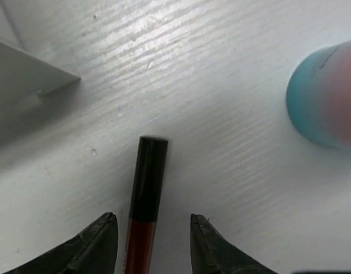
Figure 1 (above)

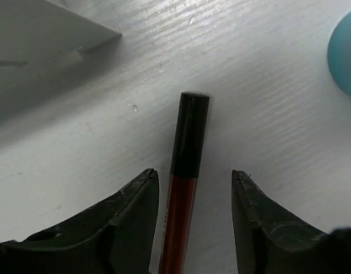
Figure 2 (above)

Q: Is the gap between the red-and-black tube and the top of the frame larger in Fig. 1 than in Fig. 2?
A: yes
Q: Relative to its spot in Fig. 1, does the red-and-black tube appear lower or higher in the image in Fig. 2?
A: higher
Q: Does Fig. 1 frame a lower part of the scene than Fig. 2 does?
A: no
